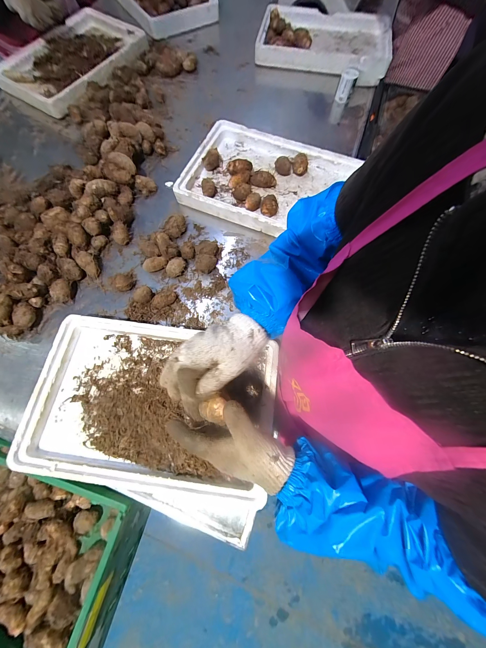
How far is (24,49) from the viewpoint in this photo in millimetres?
696

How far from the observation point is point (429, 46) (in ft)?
2.46

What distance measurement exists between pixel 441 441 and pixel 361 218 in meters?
0.20

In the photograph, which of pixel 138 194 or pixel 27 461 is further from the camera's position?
pixel 138 194

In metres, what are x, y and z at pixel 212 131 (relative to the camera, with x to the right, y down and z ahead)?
(-0.086, -0.544, 0.641)

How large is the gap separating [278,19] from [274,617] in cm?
227.2

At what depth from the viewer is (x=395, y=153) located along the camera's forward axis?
192 millimetres

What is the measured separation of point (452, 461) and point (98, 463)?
51.8 centimetres

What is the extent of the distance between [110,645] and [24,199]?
5.185 feet

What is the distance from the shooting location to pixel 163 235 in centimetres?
56.2

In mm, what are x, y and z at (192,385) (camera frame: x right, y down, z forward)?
(-68, 84, 308)

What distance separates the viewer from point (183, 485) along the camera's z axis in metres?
0.40

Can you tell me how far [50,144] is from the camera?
68.5 centimetres

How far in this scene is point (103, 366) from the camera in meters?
0.48

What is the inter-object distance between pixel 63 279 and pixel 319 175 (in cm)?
72.0

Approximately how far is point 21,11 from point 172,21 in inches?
16.97

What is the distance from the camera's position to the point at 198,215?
0.63 metres

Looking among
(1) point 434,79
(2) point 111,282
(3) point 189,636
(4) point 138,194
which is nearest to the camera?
(2) point 111,282

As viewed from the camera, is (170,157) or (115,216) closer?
(115,216)

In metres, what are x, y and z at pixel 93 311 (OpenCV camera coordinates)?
(-0.358, -0.030, 0.544)

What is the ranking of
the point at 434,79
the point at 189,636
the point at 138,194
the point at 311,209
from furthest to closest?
the point at 189,636, the point at 434,79, the point at 138,194, the point at 311,209

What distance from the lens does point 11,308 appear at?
1.588 feet
